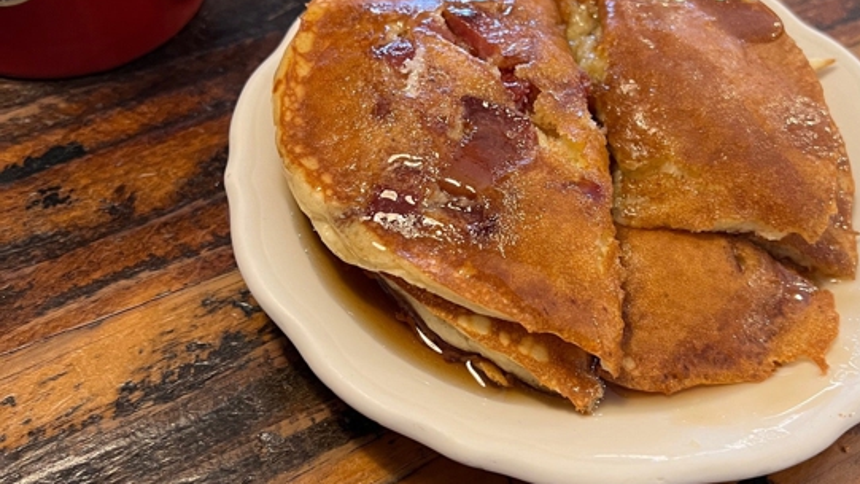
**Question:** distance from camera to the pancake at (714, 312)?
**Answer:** 38.1 cm

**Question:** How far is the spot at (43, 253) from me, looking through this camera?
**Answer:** 40.8 cm

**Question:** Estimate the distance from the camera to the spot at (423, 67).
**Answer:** 39.0 cm

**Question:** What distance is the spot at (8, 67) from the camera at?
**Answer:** 45.9 cm

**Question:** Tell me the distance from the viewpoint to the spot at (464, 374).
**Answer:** 37.4 cm

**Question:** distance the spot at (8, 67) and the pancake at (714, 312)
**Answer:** 29.6 cm

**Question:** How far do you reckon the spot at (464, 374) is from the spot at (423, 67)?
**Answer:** 10.6 cm

